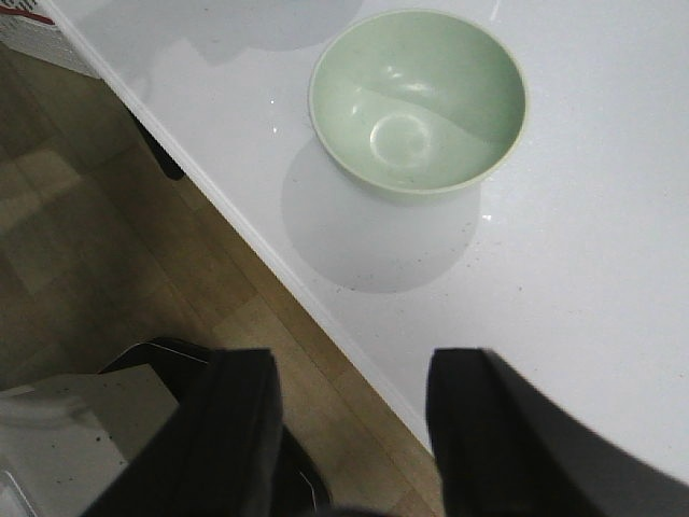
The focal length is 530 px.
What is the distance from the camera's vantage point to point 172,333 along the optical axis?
1178 millimetres

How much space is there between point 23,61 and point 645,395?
163.8 cm

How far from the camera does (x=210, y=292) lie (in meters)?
1.21

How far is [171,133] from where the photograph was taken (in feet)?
1.28

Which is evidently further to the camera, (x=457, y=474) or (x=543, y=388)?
(x=543, y=388)

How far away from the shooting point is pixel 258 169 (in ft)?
1.24

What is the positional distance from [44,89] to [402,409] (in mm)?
1456

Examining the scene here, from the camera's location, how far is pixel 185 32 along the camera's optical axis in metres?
0.42

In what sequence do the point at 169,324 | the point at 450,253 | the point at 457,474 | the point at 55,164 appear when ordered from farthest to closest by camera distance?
1. the point at 55,164
2. the point at 169,324
3. the point at 450,253
4. the point at 457,474

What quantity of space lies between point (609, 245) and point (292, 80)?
0.26m

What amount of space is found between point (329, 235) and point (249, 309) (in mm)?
863

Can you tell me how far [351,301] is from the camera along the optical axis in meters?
0.34

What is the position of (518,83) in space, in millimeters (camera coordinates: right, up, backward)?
(107, 98, -322)

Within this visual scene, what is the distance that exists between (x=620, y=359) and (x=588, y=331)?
0.95 inches

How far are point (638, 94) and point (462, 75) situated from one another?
145 mm

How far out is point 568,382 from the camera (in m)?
0.32

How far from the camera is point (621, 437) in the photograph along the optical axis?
12.33 inches

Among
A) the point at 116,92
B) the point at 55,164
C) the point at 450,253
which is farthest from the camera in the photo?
the point at 55,164

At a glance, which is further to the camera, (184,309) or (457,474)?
(184,309)

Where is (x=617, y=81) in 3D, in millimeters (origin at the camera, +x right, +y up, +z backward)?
(208, 124, -402)

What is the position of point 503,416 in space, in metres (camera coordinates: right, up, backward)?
(0.027, -0.028, -0.089)

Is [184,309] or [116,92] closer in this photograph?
[116,92]

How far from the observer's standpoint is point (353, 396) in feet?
3.62
